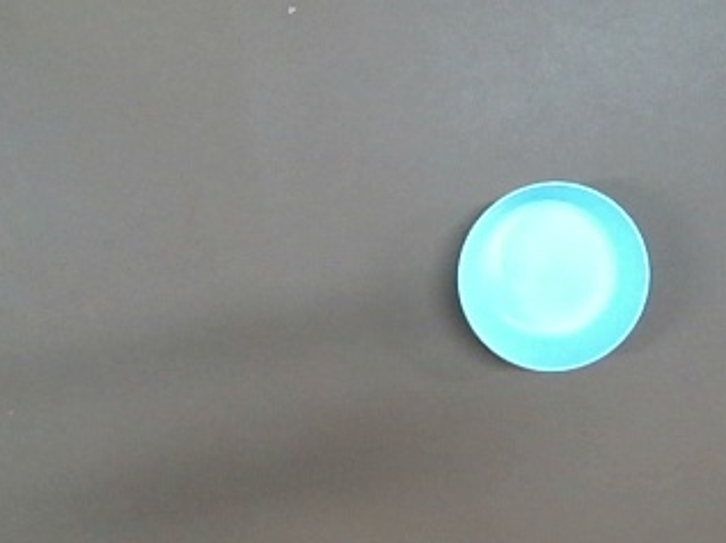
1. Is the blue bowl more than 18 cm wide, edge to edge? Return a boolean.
False
